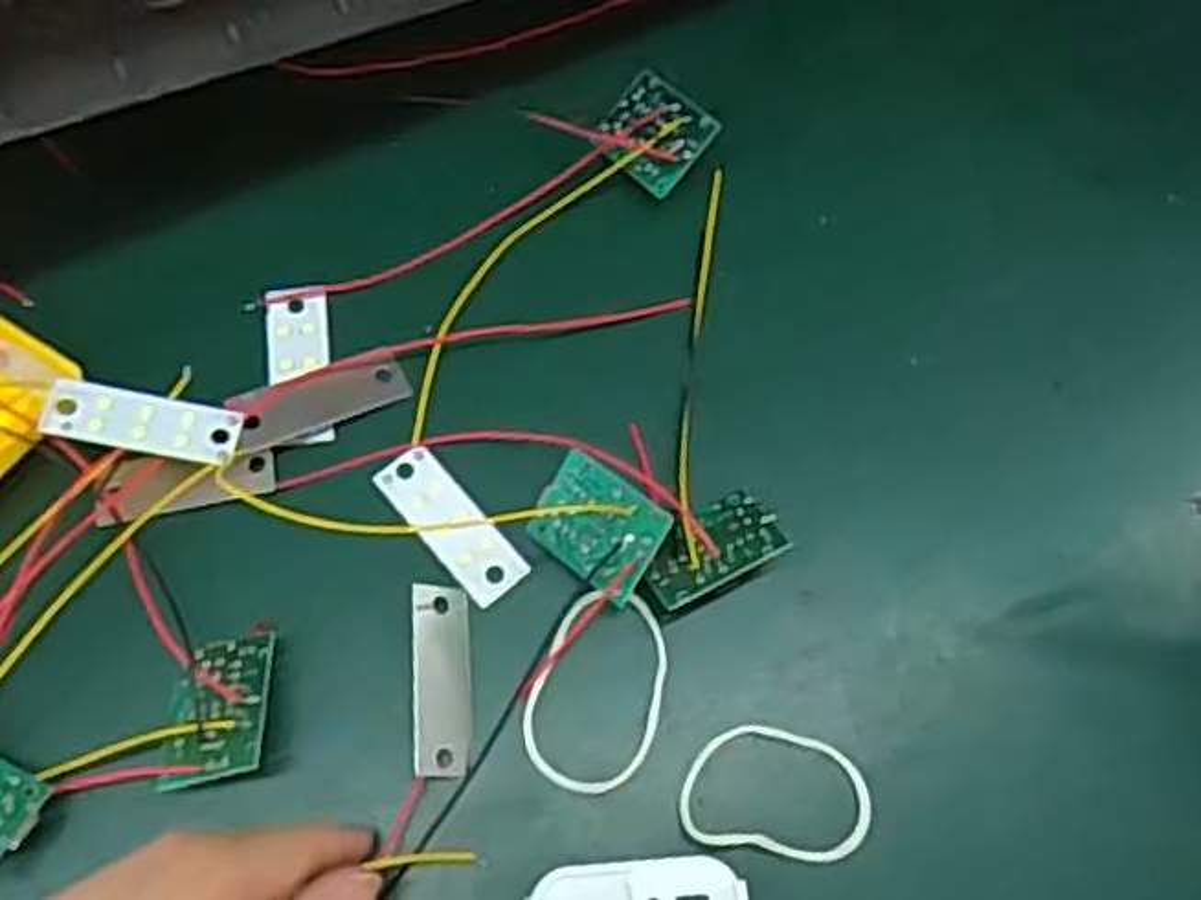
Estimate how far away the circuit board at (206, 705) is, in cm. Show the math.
Edge pixels: (274, 632), (158, 791)
Real size ≈ 4.6 cm
Size in the image = √((274 - 158)² + (791 - 632)²) = 197 px
Focal length ≈ 1170 px
Distance = focal length × real size / size in the image = 1170 × 4.6 / 197 = 27.3 cm
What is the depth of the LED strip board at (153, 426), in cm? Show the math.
Edge pixels: (43, 403), (239, 440)
Real size ≈ 5.0 cm
Size in the image = √((239 - 43)² + (440 - 403)²) = 199 px
Distance = focal length × real size / size in the image = 1170 × 5.0 / 199 = 29.4 cm
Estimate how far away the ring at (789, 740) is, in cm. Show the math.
Edge pixels: (682, 782), (873, 813)
Real size ≈ 4.7 cm
Size in the image = √((873 - 682)² + (813 - 782)²) = 193 px
Distance = focal length × real size / size in the image = 1170 × 4.7 / 193 = 28.5 cm
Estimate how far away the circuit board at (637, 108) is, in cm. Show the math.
Edge pixels: (615, 102), (694, 165)
Real size ≈ 2.9 cm
Size in the image = √((694 - 615)² + (165 - 102)²) = 101 px
Distance = focal length × real size / size in the image = 1170 × 2.9 / 101 = 33.6 cm
